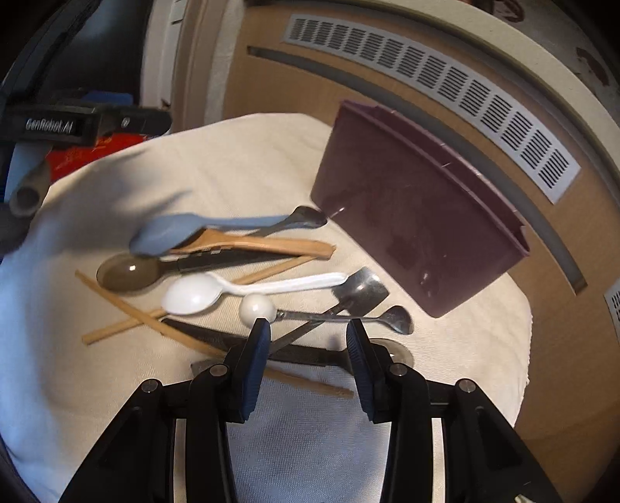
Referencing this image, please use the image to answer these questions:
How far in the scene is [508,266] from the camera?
0.408ft

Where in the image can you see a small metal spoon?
(349, 317)

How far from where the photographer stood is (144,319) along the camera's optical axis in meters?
0.117

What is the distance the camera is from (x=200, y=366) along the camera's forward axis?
11.7 centimetres

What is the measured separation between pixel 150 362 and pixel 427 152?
0.277 m

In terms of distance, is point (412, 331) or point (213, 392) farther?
point (412, 331)

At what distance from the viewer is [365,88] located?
0.322m

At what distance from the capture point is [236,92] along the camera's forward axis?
52.0 centimetres

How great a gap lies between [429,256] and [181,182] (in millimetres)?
232

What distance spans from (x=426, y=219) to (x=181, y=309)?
173 millimetres

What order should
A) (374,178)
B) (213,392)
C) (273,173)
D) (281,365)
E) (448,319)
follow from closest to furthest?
1. (213,392)
2. (281,365)
3. (374,178)
4. (448,319)
5. (273,173)

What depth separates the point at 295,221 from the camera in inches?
8.03

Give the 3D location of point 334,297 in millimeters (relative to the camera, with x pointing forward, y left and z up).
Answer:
(172, -19, -25)

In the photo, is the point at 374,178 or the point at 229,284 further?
the point at 374,178

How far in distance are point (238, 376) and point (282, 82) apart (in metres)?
0.557

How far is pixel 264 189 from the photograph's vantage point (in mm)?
225

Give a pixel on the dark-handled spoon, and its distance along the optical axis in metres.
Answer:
(302, 354), 0.138 metres

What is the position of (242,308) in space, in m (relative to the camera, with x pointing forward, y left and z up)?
(0.141, 0.041, -0.028)

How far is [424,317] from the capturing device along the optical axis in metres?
0.186
